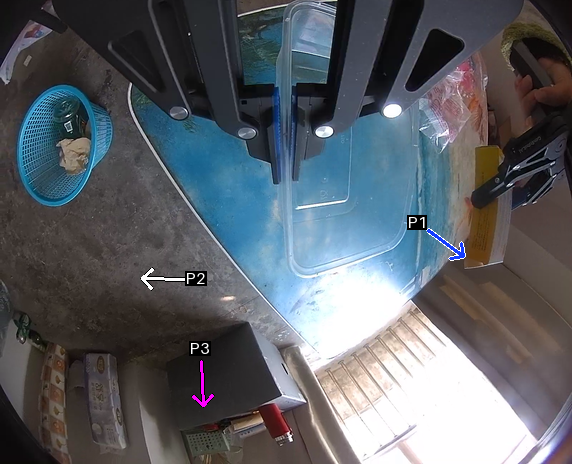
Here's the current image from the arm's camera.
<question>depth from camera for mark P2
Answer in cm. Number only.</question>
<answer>65.7</answer>
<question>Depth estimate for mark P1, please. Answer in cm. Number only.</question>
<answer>106.3</answer>
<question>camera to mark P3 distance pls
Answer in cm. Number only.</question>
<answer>66.9</answer>
